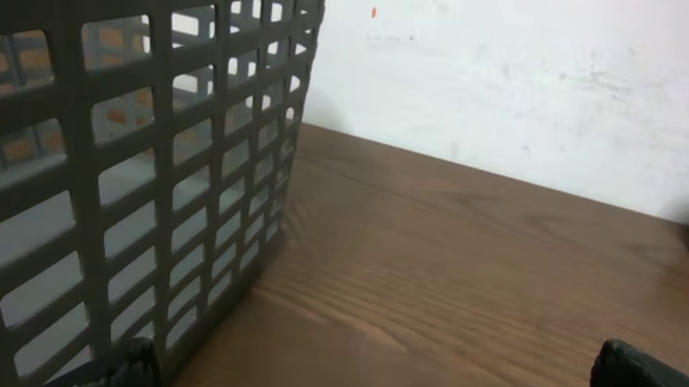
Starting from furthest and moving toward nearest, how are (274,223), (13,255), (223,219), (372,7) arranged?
(372,7), (274,223), (223,219), (13,255)

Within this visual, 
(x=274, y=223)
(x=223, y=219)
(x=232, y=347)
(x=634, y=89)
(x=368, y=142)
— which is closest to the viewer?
(x=223, y=219)

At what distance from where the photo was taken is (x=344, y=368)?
0.302 meters

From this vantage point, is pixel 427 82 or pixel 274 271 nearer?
pixel 274 271

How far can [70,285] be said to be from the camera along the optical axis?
0.509 feet

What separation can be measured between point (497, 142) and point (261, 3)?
44.9cm

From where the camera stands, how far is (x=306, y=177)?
1.732 feet

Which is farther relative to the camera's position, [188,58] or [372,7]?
[372,7]

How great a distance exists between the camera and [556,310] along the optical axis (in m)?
0.375

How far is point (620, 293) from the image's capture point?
1.334 feet

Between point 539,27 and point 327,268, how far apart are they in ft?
1.230

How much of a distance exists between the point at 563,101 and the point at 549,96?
1.8 centimetres

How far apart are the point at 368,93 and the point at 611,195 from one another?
34.4 centimetres

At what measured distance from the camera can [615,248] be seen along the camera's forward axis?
0.472 m

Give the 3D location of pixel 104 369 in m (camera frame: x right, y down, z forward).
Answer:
(-0.043, 0.032, 0.083)

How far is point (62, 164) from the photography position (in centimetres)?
13.3

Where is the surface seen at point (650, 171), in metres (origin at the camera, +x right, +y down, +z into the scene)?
(0.376, -0.027, 0.536)

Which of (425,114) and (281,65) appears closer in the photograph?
(281,65)

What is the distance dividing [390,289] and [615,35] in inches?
15.28

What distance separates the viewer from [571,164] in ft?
1.855

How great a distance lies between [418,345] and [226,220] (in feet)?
0.556

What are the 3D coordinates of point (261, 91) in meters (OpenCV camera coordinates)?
(-0.042, -0.052, 0.236)

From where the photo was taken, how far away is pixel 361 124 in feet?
2.115
